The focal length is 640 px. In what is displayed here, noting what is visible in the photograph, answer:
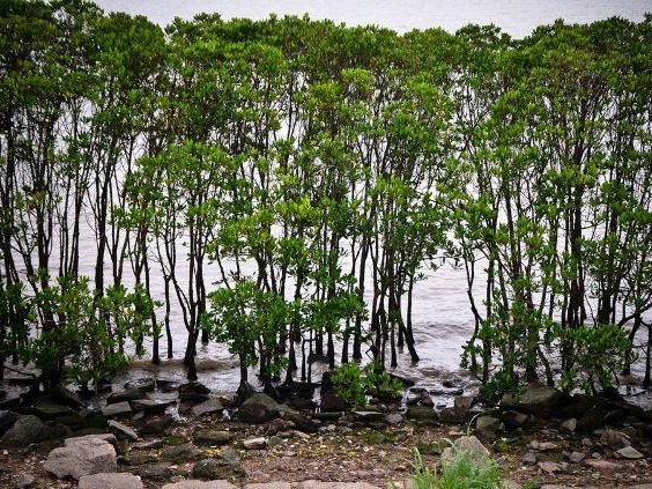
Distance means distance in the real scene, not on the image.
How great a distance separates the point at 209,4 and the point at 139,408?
8679mm

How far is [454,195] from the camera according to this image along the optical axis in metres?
8.89

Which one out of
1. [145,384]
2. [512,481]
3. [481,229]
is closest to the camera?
[512,481]

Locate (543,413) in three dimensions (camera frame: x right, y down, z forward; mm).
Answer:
(2912, 2255, 8547)

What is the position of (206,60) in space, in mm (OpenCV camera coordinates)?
(-1925, -2959, 10371)

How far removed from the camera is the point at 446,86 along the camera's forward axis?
1111 cm

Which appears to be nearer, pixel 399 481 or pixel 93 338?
pixel 399 481

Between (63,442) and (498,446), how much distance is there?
5.25m

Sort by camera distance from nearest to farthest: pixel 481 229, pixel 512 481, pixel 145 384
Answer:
pixel 512 481 < pixel 481 229 < pixel 145 384

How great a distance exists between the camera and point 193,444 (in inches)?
309

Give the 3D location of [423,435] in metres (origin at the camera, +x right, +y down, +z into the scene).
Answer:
(1.27, 2.48, 8.33)

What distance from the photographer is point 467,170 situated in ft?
31.2

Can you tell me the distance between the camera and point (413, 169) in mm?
10216

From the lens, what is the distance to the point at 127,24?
34.9 ft

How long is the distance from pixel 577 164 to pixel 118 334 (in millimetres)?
6818

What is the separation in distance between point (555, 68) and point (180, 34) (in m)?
6.54

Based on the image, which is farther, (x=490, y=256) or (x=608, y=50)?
(x=608, y=50)

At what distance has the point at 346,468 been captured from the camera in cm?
707

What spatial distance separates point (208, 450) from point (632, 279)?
6220 mm

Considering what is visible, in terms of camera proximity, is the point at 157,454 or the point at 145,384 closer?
the point at 157,454

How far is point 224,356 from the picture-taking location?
11596 mm

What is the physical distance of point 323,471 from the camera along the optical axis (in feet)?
23.0

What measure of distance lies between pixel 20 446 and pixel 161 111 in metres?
5.39
